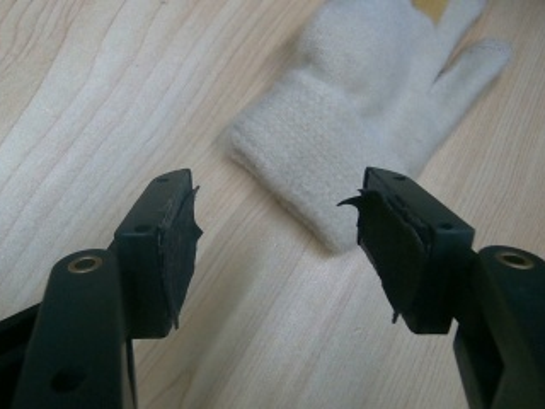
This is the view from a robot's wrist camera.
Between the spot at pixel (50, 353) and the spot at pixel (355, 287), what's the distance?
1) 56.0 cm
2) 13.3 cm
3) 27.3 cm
2) 13.3 cm
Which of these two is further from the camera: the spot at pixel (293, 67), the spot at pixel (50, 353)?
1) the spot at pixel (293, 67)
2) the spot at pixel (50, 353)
1) the spot at pixel (293, 67)
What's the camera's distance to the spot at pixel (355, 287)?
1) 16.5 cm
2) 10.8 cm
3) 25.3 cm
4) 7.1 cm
1) 16.5 cm
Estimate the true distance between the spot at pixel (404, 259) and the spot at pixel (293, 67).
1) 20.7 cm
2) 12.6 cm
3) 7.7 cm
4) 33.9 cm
2) 12.6 cm
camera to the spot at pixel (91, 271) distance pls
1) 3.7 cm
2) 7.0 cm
2) 7.0 cm
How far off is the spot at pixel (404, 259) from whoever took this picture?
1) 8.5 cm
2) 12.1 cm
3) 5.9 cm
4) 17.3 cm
1) 8.5 cm
